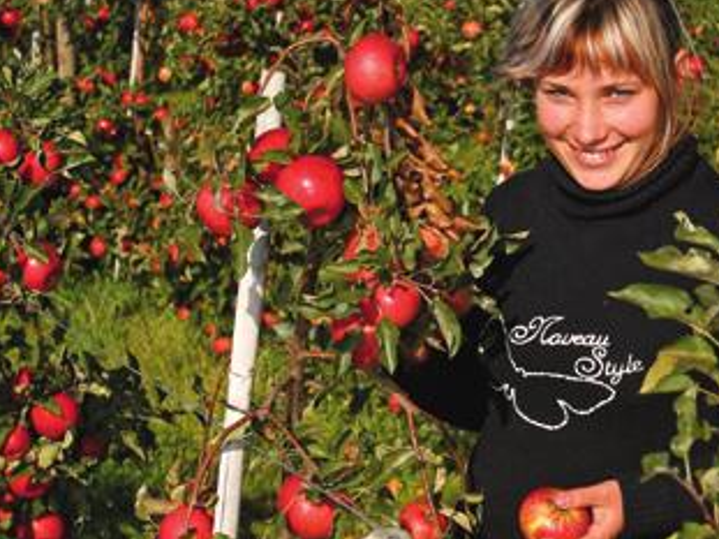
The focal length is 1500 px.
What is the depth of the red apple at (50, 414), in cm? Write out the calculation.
Endpoints: (27, 415), (79, 415)
Physical size ≈ 7.9 cm
Apparent size = 79 − 27 = 52 px
Distance = focal length × physical size ÷ apparent size = 1500 × 7.9 ÷ 52 = 227.9 cm
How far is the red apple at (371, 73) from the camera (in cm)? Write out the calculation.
Endpoints: (374, 32), (374, 105)
Physical size ≈ 9.0 cm
Apparent size = 105 − 32 = 73 px
Distance = focal length × physical size ÷ apparent size = 1500 × 9.0 ÷ 73 = 184.9 cm
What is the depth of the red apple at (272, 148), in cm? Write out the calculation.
Endpoints: (285, 126), (261, 180)
Physical size ≈ 7.3 cm
Apparent size = √((285 − 261)² + (180 − 126)²) = 59 px
Distance = focal length × physical size ÷ apparent size = 1500 × 7.3 ÷ 59 = 185.6 cm
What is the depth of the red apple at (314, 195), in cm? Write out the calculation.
Endpoints: (313, 154), (314, 226)
Physical size ≈ 8.8 cm
Apparent size = √((314 − 313)² + (226 − 154)²) = 72 px
Distance = focal length × physical size ÷ apparent size = 1500 × 8.8 ÷ 72 = 183.3 cm
